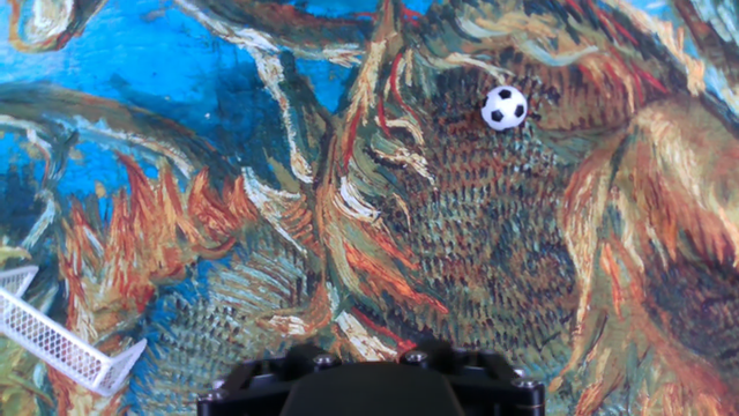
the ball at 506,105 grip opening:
4cm
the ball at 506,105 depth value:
42cm
